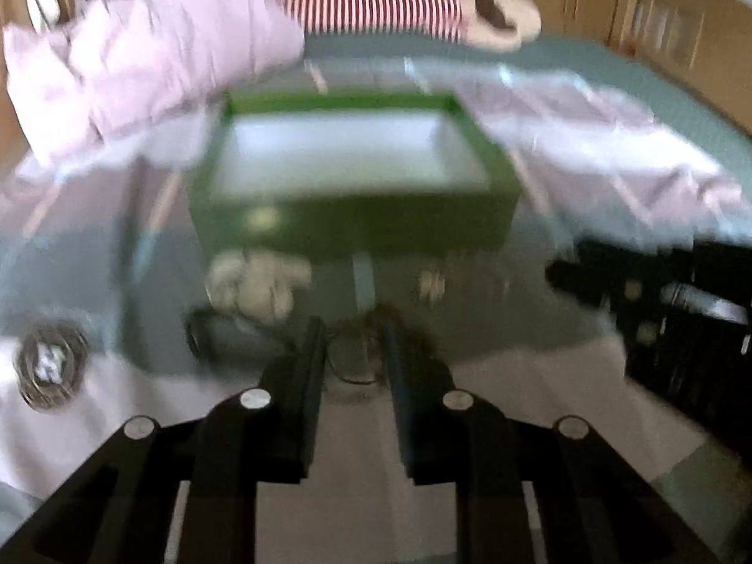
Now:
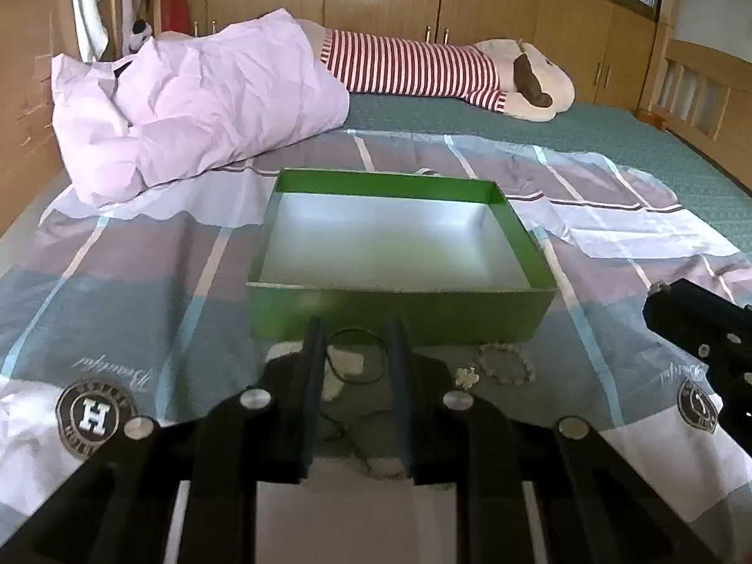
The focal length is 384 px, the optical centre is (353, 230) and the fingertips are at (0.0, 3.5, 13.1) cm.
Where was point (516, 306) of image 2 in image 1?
[482, 211]
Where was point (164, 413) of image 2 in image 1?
[112, 343]
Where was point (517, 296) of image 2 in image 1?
[481, 200]
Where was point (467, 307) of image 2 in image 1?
[430, 215]
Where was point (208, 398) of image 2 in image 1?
[156, 325]
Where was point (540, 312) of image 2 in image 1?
[508, 217]
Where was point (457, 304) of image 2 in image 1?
[418, 213]
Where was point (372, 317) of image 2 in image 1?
[329, 230]
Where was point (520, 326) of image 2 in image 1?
[488, 232]
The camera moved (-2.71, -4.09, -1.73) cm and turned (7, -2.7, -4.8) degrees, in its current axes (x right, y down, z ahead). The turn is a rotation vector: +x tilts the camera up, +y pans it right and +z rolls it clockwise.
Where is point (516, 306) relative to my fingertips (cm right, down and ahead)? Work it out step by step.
In image 1: (482, 211)
Lens distortion: too large to triangulate
Depth ≈ 31.3 cm
Right of the camera ≈ 14.4 cm
Down from the camera ≈ 6.8 cm
From the fingertips = (right, down, depth) − fingertips = (14.4, 6.8, 31.3) − (0.0, 3.5, 13.1) = (14.4, 3.3, 18.2) cm
Between the fingers? no
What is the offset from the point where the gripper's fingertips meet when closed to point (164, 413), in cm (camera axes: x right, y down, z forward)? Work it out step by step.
In image 1: (112, 343)
Lens distortion: too large to triangulate
Depth ≈ 24.4 cm
Right of the camera ≈ -14.5 cm
Down from the camera ≈ 14.1 cm
From the fingertips = (right, down, depth) − fingertips = (-14.5, 14.1, 24.4) − (0.0, 3.5, 13.1) = (-14.5, 10.6, 11.3) cm
Between the fingers? no
